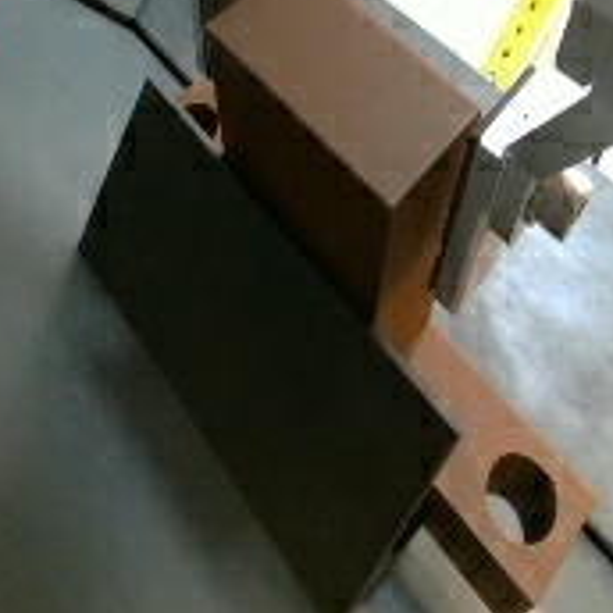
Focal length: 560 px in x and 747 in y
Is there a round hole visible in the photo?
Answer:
Yes, there is a round hole visible in the photo.
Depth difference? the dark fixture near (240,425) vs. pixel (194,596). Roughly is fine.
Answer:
3 centimeters
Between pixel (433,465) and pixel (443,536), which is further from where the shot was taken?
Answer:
pixel (443,536)
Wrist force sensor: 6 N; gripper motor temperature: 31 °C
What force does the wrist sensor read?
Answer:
6 N
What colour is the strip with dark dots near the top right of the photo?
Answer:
The strip with dark dots is yellow.
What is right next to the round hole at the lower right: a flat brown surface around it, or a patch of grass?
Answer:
A flat brown surface
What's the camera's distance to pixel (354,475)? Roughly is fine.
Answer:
14 centimeters
